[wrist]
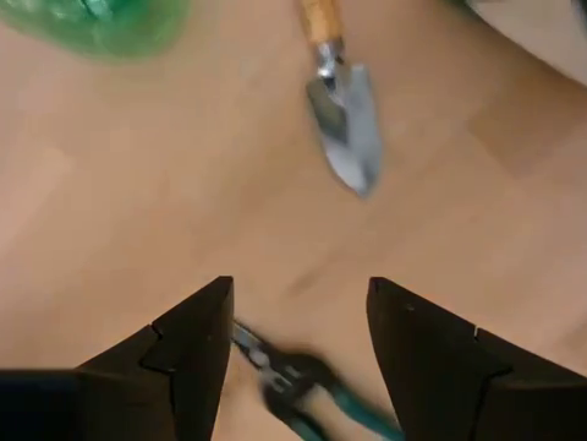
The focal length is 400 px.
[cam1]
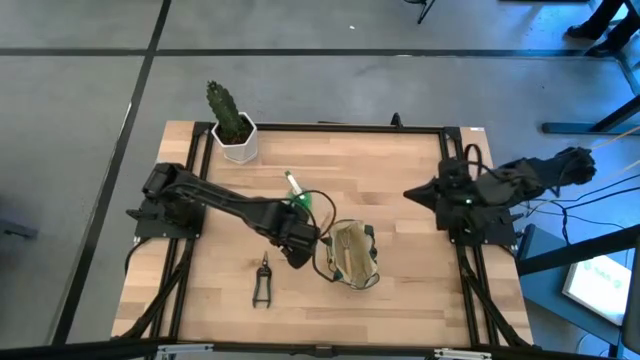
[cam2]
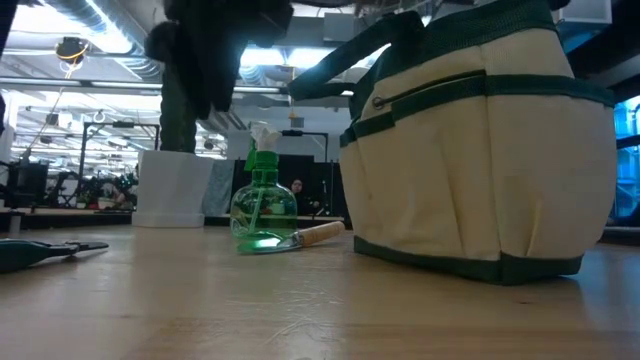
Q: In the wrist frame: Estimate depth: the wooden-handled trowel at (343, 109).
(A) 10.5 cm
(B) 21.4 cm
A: (B)
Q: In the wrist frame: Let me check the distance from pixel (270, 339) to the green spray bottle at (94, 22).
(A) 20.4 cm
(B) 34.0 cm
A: (A)
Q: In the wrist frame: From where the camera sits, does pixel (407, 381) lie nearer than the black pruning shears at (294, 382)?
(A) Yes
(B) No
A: (A)
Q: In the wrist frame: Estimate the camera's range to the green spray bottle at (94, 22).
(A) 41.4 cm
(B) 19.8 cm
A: (B)
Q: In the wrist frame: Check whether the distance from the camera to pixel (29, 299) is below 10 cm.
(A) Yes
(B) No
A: (B)
